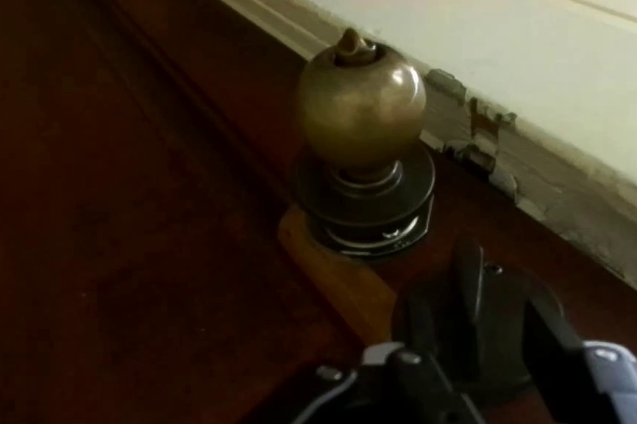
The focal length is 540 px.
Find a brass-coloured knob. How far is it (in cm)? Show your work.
Position in the image: (361, 89)
Edges: (317, 55), (402, 155)
Span in pixels = sqrt((402 - 317)**2 + (155 - 55)**2) = 131 px
Real span ~ 5.1 cm
Distance = focal length * real span / span in pixels = 540 * 5.1 / 131 = 21.0 cm
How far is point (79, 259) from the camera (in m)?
0.28
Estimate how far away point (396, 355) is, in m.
0.13
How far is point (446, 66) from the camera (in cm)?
28.9
